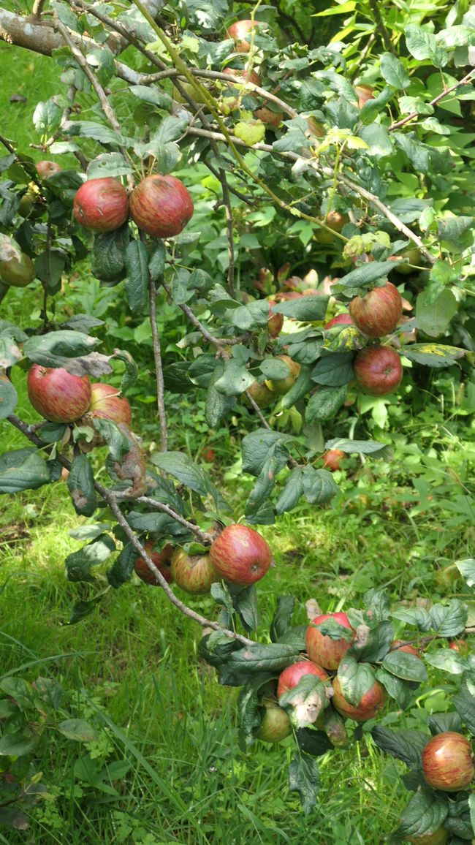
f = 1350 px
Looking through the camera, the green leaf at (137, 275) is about 1.49 m away.
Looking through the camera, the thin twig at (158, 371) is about 1.55 m away.
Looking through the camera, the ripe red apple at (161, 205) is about 1.42 m away.
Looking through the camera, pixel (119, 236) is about 1.50 m away.
